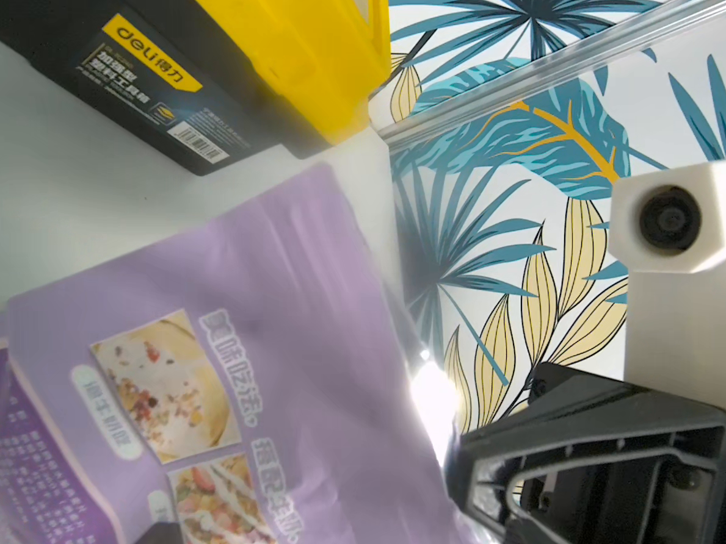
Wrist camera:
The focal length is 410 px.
Question: Camera-to-spot at pixel x=157, y=24 range?
Answer: 21.0 centimetres

Question: Camera-to-spot at pixel x=98, y=118 range?
Answer: 27.8 centimetres

Question: Camera-to-spot at pixel x=631, y=354 range?
Answer: 16.2 centimetres

Question: Camera-to-spot at pixel x=319, y=58 range?
Answer: 23.8 centimetres

Question: Camera-to-spot at pixel x=538, y=233 range?
Answer: 67.3 centimetres

Question: Camera-to-spot at pixel x=498, y=507 range?
Answer: 11.5 centimetres

Question: Give the depth of the spot at pixel x=515, y=27 relative to the camera.
Answer: 62.9 centimetres

